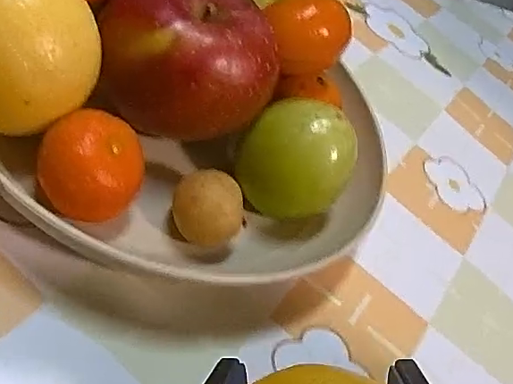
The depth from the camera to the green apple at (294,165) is 25 centimeters.
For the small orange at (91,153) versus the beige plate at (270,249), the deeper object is the beige plate.
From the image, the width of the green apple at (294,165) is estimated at 4 centimeters.
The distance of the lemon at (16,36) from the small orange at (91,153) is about 4 centimeters.
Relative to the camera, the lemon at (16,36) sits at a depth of 19 centimeters.
